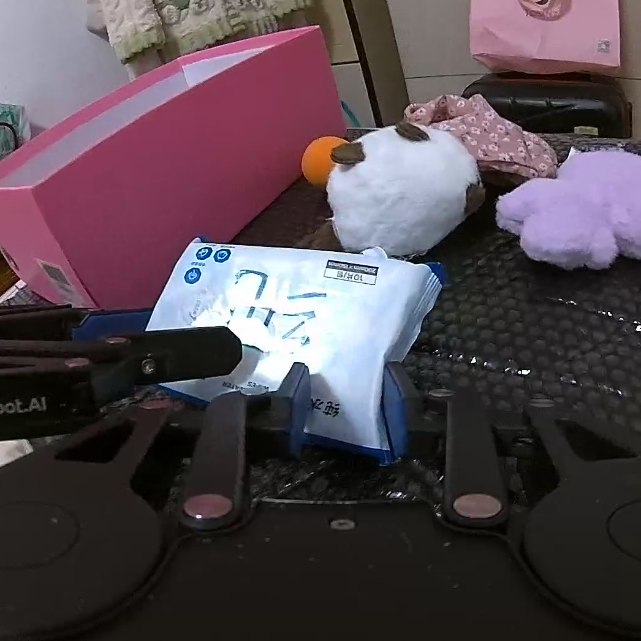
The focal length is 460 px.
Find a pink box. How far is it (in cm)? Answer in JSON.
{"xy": [94, 210], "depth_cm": 22.2}
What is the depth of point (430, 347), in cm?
19.5
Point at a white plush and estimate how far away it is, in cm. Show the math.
Location: (397, 202)
Edges: (327, 192), (467, 190)
Size in pixels = sqrt((467 - 327)^2 + (192 - 190)^2) = 140 px
True size ≈ 7.4 cm
Distance from the camera = focal length * true size / size in pixels = 460 * 7.4 / 140 = 24.3 cm
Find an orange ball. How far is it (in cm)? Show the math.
Location: (315, 163)
Edges: (309, 181), (330, 136)
Size in pixels = sqrt((330 - 309)^2 + (181 - 136)^2) = 50 px
True size ≈ 3.6 cm
Distance from the camera = focal length * true size / size in pixels = 460 * 3.6 / 50 = 33.1 cm
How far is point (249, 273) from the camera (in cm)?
18.8
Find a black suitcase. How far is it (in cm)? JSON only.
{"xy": [564, 102], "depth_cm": 74.6}
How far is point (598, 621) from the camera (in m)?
0.03
